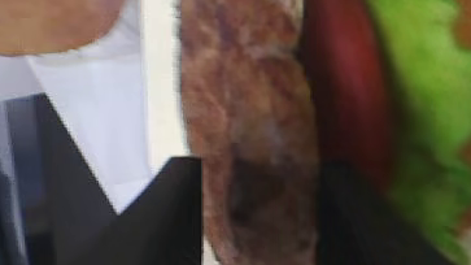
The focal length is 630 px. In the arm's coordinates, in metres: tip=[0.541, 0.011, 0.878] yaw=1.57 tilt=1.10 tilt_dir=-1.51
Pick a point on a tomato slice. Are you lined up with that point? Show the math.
Tomato slice: pixel (349, 81)
Where the gripper would land, going straight down: (266, 191)
Offset right in the picture ≈ -0.004 m
Offset up in the picture ≈ 0.017 m
Picture right, in the arm's axes = (cos(yaw), sin(yaw)) = (cos(1.57), sin(1.57)) = (0.001, 1.000)
Picture up, in the arm's axes = (-sin(yaw), cos(yaw)) = (-1.000, 0.001)
Move = offset right × picture right + offset up × picture up = -0.004 × (0.001, 1.000) + 0.017 × (-1.000, 0.001) = (-0.017, -0.004) m
New position = tip + move = (0.541, 0.011) + (-0.017, -0.004) = (0.524, 0.007) m
Distance to move = √((-0.017)² + (-0.004)²) = 0.017 m
Lined up (within 0.02 m)? 0.017 < 0.02, so yes
